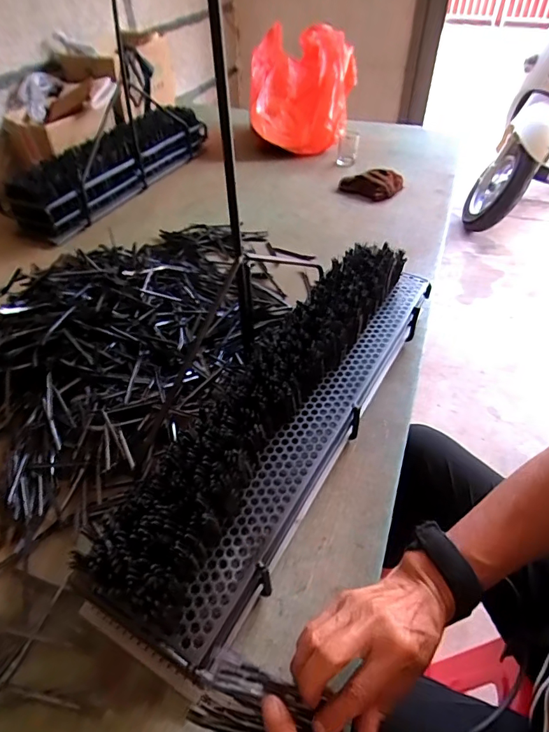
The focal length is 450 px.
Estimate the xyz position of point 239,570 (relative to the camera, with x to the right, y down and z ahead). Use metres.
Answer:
(-0.031, 0.181, 0.397)

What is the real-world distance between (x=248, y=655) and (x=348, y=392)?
290 mm

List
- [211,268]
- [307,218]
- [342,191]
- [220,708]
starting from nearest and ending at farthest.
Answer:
[220,708] < [211,268] < [307,218] < [342,191]

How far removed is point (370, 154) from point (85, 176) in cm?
69.9

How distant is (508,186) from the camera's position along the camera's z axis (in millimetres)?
1895

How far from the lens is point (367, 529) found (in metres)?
0.49

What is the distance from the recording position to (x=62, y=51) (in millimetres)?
1089

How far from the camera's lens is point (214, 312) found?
2.392 ft

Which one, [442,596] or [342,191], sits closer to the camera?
[442,596]

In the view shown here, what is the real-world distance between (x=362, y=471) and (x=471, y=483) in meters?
0.19

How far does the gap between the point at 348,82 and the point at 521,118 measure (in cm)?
96.9

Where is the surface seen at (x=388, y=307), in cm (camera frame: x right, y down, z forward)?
(16.7, -8.6, 65.8)

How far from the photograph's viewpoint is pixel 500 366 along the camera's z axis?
1451mm

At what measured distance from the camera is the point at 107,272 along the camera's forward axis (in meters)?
0.68

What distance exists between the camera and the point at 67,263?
68.8 centimetres

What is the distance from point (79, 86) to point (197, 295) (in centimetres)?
70.6

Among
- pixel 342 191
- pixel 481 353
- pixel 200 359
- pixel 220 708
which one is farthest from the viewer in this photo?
pixel 481 353

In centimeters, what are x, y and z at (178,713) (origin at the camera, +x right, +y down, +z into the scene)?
(-8.1, 29.2, 37.8)

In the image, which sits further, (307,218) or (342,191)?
(342,191)

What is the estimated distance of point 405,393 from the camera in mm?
633

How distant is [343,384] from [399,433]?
105 millimetres

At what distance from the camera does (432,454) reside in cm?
65.6

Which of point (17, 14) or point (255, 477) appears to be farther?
point (17, 14)
